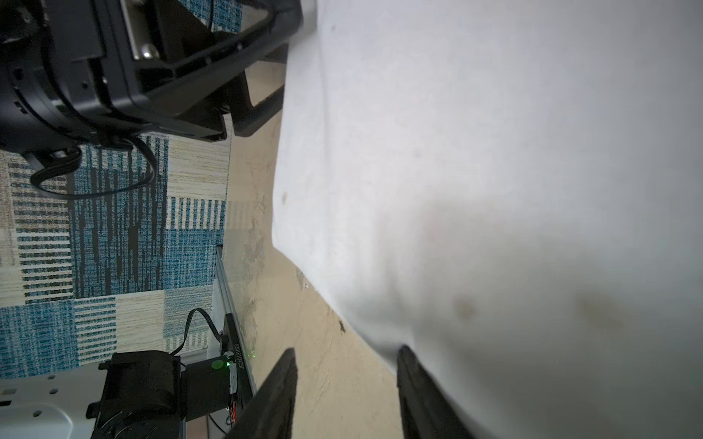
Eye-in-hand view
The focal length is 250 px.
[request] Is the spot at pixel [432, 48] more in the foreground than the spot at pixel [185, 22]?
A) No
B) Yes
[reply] B) Yes
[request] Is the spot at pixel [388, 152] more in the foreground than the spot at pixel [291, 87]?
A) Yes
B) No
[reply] A) Yes
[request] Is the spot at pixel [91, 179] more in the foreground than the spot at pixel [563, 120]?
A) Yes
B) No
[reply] B) No
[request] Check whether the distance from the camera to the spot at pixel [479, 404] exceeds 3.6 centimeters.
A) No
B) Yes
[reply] B) Yes
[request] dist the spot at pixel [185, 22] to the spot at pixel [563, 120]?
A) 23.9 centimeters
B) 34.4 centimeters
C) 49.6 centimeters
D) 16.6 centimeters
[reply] D) 16.6 centimeters
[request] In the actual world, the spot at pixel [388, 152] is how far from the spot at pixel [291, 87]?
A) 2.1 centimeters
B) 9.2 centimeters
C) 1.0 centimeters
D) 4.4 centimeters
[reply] B) 9.2 centimeters
